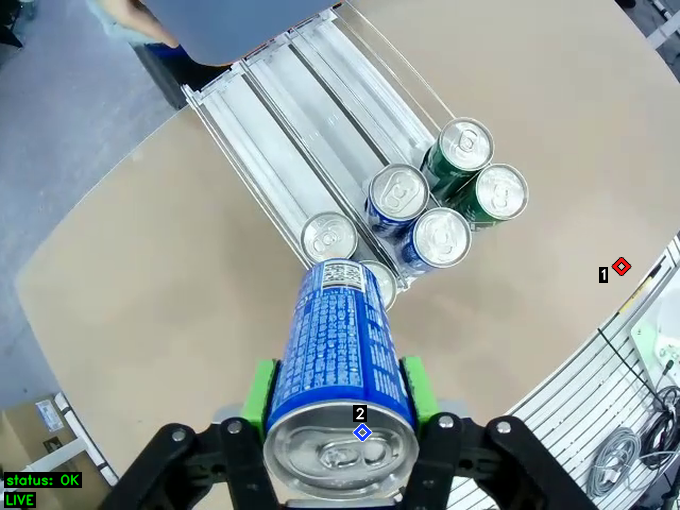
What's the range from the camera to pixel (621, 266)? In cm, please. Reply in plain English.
About 45.2 cm.
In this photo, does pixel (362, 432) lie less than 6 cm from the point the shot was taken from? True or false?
false
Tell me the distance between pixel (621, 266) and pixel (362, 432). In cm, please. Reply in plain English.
~53.3 cm
